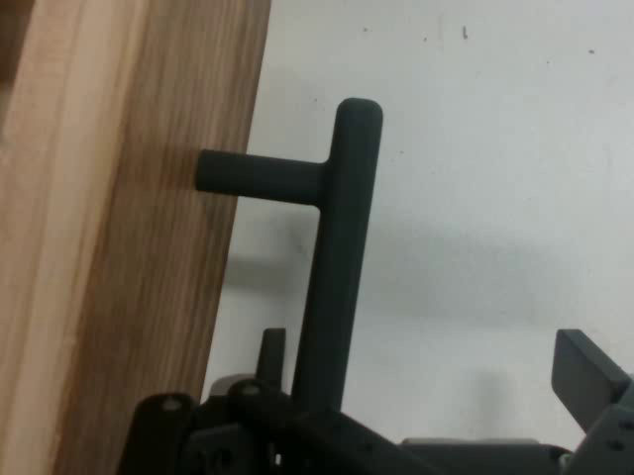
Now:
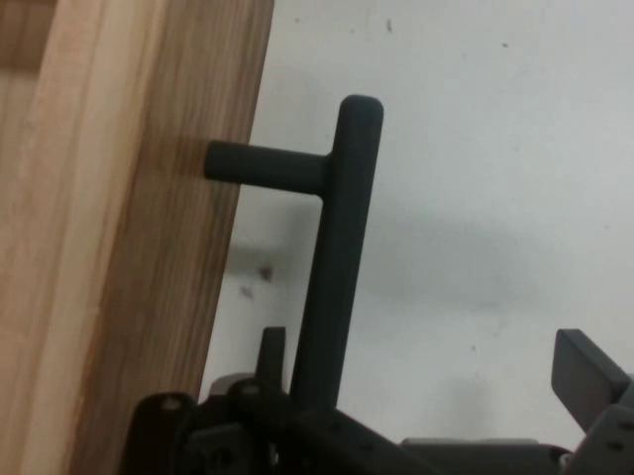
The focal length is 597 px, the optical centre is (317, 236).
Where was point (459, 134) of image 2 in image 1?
[546, 147]
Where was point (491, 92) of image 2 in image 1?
[580, 102]
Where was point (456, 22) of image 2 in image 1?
[538, 29]
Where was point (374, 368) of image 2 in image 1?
[463, 402]
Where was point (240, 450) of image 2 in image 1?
moved
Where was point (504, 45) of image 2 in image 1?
[591, 52]
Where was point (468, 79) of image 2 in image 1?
[553, 89]
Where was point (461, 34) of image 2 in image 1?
[544, 41]
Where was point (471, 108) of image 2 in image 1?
[558, 120]
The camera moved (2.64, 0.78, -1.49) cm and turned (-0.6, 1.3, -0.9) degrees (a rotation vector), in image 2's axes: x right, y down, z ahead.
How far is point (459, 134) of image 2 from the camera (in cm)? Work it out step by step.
In image 1: (546, 147)
Lens distortion: small
With the camera's turn undone = (546, 147) rotated by (0.6, -1.3, 0.9) degrees = (532, 145)
Shift in x = 532 - 459 = 73 px
Pixels from centre = 532 - 317 = 215 px
Depth = (focal length * move right - pixels from centre * move ahead) / shift = (597 * 2.64 - 215 * (-1.49)) / 73 = (1576.08 - (-320.35)) / 73 = 1896.43 / 73 = 26.0 cm
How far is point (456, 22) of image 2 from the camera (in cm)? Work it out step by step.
In image 1: (538, 29)
Lens distortion: small
With the camera's turn undone = (538, 29) rotated by (0.6, -1.3, 0.9) degrees = (527, 27)
Shift in x = 527 - 456 = 71 px
Pixels from centre = 527 - 317 = 210 px
Depth = (focal length * move right - pixels from centre * move ahead) / shift = (597 * 2.64 - 210 * (-1.49)) / 71 = (1576.08 - (-312.9)) / 71 = 1888.98 / 71 = 26.6 cm
